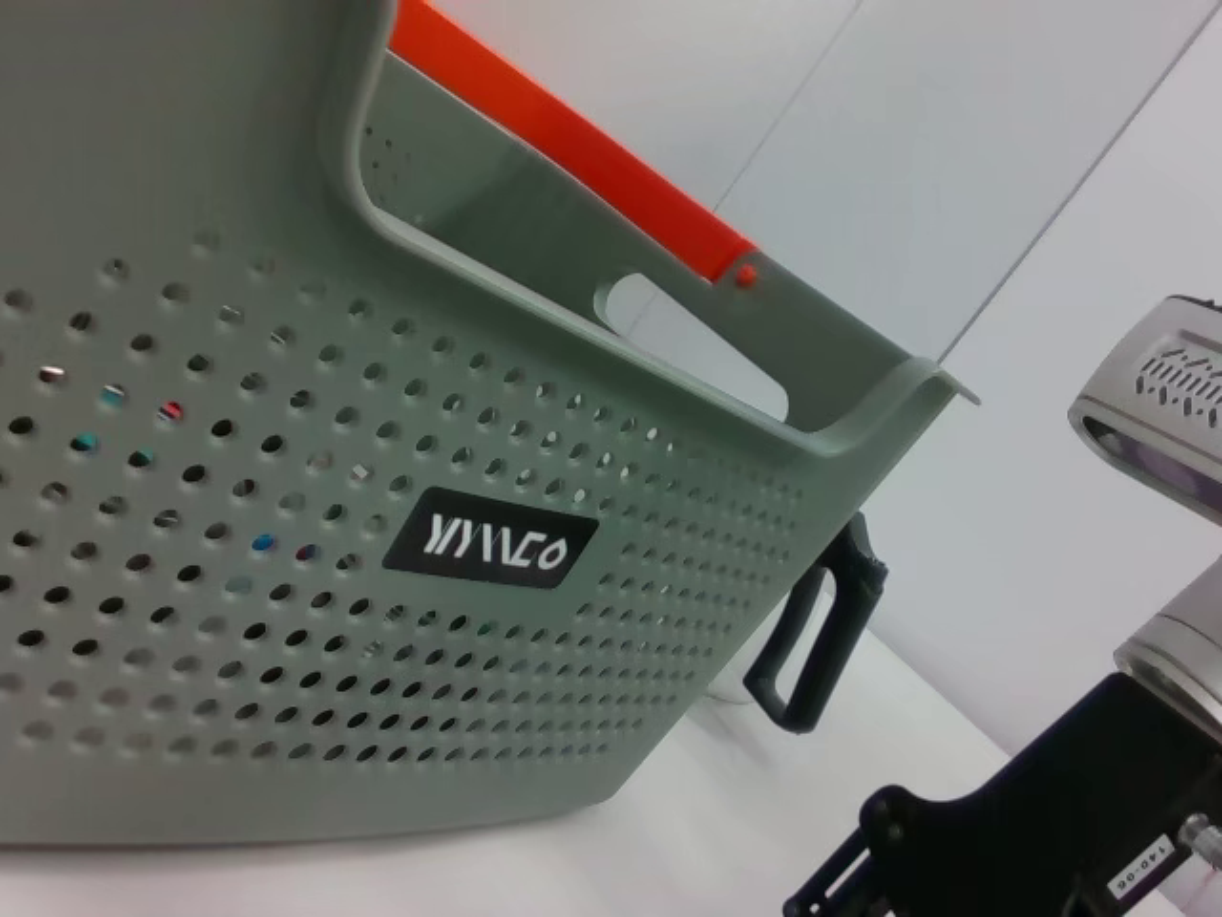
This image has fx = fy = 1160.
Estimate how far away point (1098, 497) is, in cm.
88.3
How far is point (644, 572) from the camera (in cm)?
31.1
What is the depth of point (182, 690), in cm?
23.5
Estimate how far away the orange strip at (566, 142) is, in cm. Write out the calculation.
Actual size ≈ 2.2 cm
Edge pixels: (553, 160), (584, 118)
Size in the image = √((584 − 553)² + (160 − 118)²) = 52 px
Distance from the camera = focal length × actual size / size in the image = 1160 × 2.2 / 52 = 49.1 cm
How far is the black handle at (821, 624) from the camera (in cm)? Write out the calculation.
Actual size ≈ 9.6 cm
Edge pixels: (771, 717), (868, 539)
Size in the image = √((868 − 771)² + (717 − 539)²) = 203 px
Distance from the camera = focal length × actual size / size in the image = 1160 × 9.6 / 203 = 54.9 cm
